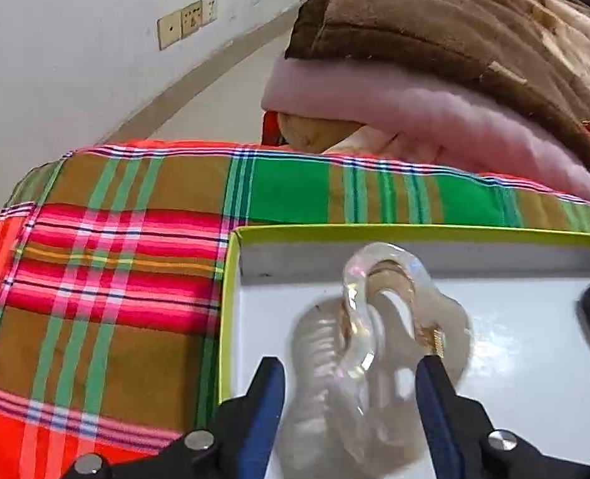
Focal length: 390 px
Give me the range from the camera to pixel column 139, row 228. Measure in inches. 7.6 in
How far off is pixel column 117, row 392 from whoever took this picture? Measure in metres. 0.142 m
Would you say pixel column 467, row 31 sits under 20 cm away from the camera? No
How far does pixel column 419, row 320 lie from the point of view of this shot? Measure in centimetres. 13.9 cm
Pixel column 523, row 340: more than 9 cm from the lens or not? Yes
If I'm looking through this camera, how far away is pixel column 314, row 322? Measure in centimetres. 16.8 cm
